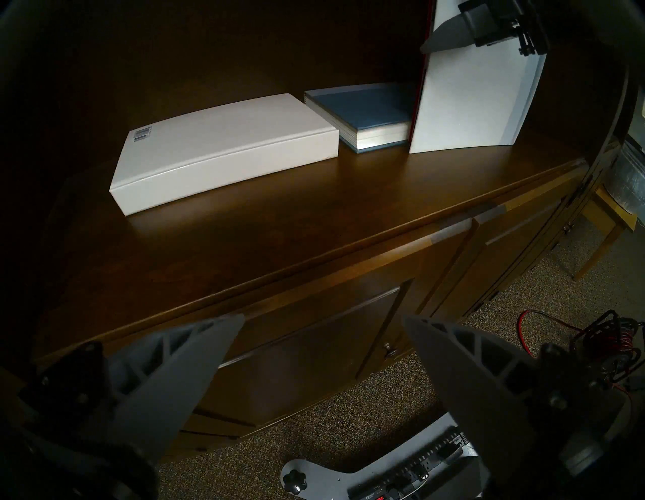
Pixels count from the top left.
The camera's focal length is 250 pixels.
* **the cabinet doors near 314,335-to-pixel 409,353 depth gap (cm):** 60
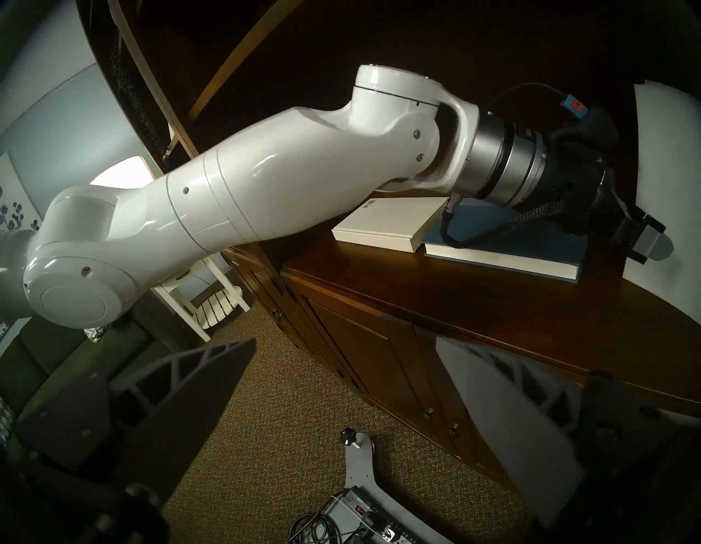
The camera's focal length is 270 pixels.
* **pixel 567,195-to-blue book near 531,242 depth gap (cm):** 16
